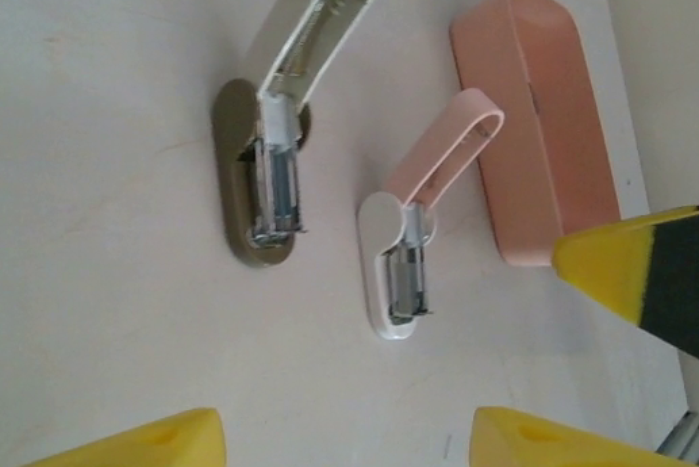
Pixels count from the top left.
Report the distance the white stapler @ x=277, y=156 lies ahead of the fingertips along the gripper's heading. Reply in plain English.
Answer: The forward offset of the white stapler @ x=277, y=156 from the gripper's fingertips along the approach axis is 114 mm.
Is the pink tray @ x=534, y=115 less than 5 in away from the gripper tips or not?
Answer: no
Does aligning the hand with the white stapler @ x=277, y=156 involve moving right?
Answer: no
